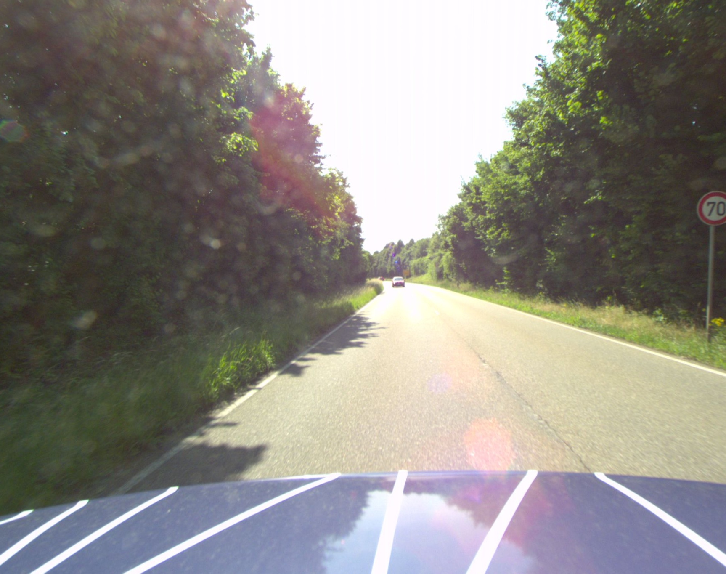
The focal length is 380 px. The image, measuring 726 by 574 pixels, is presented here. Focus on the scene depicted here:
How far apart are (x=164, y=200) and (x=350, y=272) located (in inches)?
1231

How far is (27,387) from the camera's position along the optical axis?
6353mm

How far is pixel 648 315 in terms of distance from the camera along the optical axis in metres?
10.1

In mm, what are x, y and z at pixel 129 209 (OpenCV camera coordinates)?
(-4962, -1669, 8846)

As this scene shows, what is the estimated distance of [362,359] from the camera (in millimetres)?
7911

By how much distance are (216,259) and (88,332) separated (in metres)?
5.05

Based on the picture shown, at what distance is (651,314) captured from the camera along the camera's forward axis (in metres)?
10.4

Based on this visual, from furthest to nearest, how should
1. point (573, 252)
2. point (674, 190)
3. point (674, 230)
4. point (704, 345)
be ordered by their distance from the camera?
point (573, 252) → point (674, 230) → point (674, 190) → point (704, 345)

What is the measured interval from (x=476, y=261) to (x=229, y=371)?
33594mm

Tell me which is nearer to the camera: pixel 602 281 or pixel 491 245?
pixel 602 281

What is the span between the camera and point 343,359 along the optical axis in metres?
7.94

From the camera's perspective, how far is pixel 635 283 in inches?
428

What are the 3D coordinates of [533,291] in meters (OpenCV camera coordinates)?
(9.90, 0.26, 21.10)

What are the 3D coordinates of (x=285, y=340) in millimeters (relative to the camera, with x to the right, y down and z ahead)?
(-1749, 1255, 9299)

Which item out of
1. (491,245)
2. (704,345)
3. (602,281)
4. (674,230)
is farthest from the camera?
(491,245)

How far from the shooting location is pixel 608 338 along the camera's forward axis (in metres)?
8.68

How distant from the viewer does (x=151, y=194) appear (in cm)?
1031

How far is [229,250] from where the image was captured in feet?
45.5

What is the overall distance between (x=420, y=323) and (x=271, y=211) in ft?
23.0

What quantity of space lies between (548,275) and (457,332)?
32.4 feet

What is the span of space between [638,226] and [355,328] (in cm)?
860

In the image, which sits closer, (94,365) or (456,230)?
(94,365)

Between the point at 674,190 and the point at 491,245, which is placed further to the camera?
the point at 491,245
